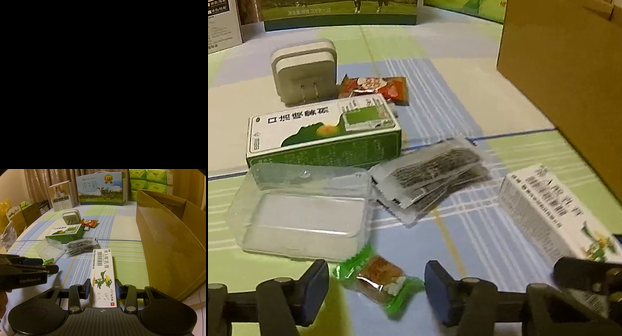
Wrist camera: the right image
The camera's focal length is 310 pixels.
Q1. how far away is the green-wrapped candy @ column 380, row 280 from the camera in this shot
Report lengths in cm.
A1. 15.4 cm

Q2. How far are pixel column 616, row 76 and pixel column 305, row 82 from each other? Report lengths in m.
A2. 0.277 m

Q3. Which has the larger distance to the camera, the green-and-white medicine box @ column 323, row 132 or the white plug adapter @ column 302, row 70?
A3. The white plug adapter

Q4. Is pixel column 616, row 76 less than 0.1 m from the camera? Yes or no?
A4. No

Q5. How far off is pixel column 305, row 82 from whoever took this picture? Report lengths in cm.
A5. 27.4 cm

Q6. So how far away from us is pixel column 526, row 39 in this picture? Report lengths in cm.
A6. 31.9 cm

